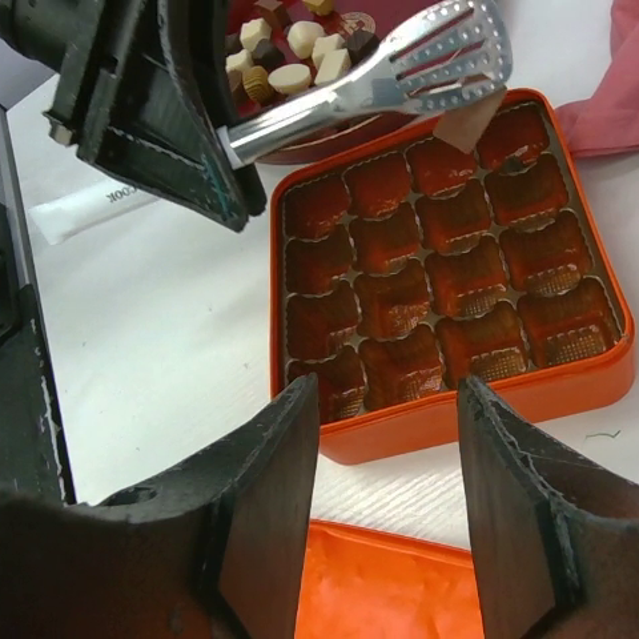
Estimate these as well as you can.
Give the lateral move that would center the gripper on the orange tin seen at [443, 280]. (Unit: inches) 1.3 in to the right
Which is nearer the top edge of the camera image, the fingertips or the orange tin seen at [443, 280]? The orange tin seen at [443, 280]
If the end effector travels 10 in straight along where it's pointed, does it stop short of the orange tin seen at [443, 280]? No
